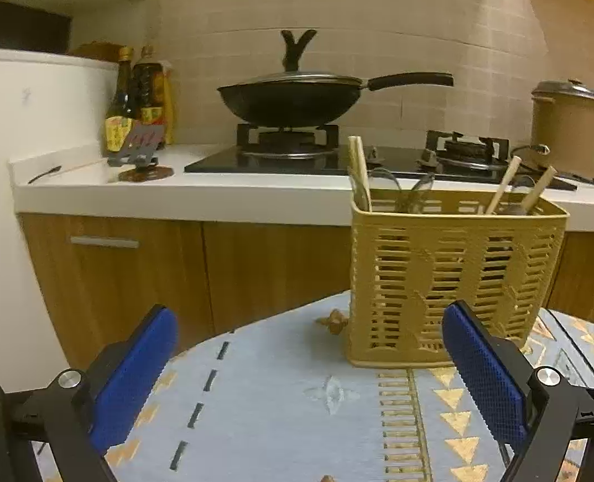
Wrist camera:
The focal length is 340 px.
Need depth of the spot at pixel [262, 182] from the camera. -> Estimated at 0.453 metres.
Looking at this photo, what's the depth of the spot at pixel [571, 20]? -> That's 0.716 metres.
The spot at pixel [261, 38] or the spot at pixel [495, 219]: which one is nearer the camera? -> The spot at pixel [495, 219] is closer to the camera.
Tell me the distance from the camera to the spot at pixel [271, 382]. -> That's 0.270 metres.
What is the distance between the camera and the spot at pixel [133, 359]? -> 0.082 metres from the camera.
The spot at pixel [261, 38] and the spot at pixel [495, 219]: distance? -> Roughly 0.903 metres.
What's the camera's distance to the spot at pixel [262, 120]? -> About 0.640 metres.
Say how far the spot at pixel [133, 359] is from the spot at pixel [262, 120]. -> About 0.620 metres apart.
